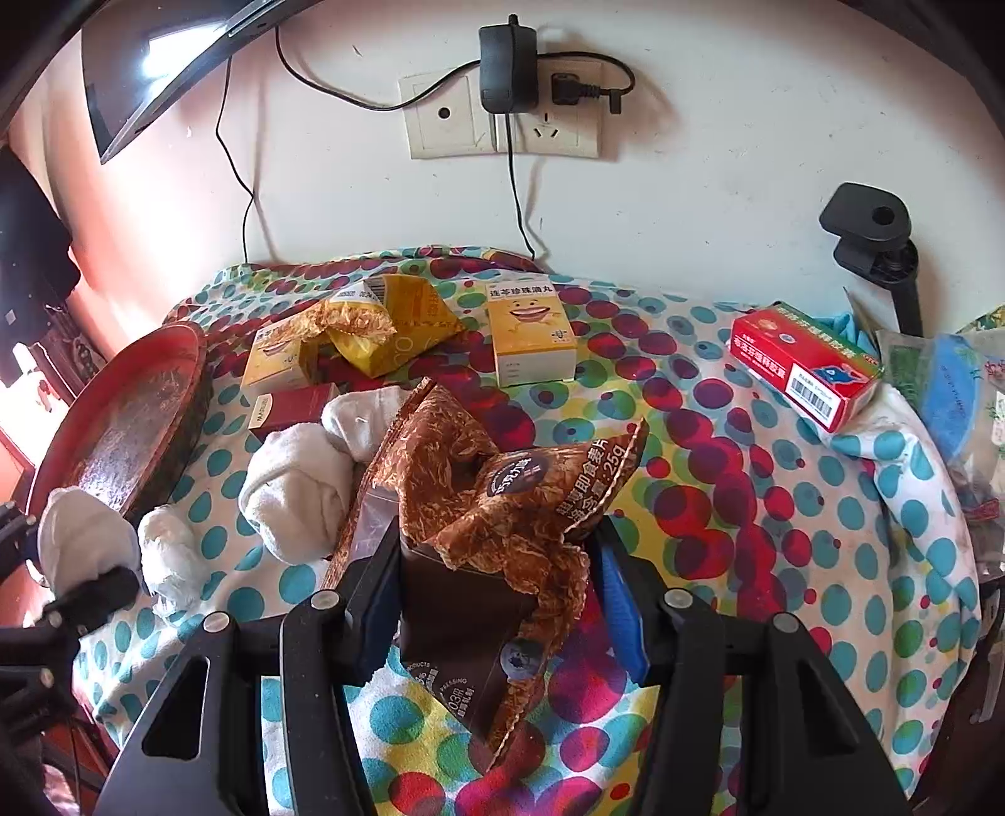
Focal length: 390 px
If a person carried the brown snack packet to the yellow box @ <532, 336>, would they be moving it farther from the camera or closer to the camera?
farther
Is the yellow box @ <532, 336> too wide relative to a 1 inch gripper opening? Write 1 for yes and 0 for no.
1
If the robot picked up the brown snack packet and carried it over to the yellow box @ <532, 336>, would it move up or down in the image?
up
